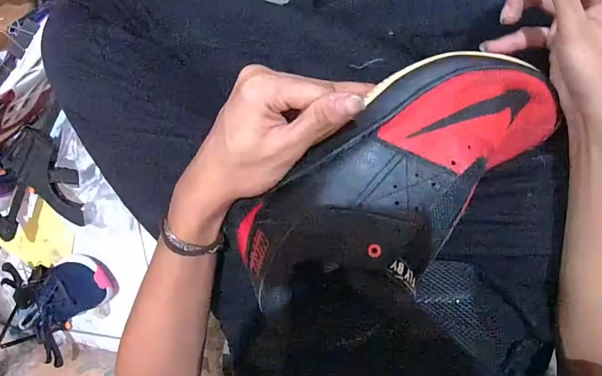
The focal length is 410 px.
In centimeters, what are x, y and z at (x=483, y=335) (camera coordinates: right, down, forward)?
(14.4, 11.2, 28.2)

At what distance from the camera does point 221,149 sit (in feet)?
0.861

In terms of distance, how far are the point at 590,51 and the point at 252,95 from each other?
0.730 ft

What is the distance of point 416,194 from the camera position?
25.7 centimetres

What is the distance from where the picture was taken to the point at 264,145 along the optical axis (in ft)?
0.836

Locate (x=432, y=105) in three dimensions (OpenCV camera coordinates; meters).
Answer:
(0.086, -0.056, 0.259)

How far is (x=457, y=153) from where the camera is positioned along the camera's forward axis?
260 millimetres

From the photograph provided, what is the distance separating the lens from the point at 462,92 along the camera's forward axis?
0.257m

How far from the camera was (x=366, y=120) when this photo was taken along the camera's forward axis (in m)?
0.268

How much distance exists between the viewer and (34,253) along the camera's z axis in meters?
0.621

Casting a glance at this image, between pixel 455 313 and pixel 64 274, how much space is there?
577mm

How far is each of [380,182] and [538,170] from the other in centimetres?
15.7

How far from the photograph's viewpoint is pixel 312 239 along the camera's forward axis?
0.251 meters

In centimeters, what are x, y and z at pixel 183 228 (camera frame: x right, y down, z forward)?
(-8.5, 2.8, 28.6)

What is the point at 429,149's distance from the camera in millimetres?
260
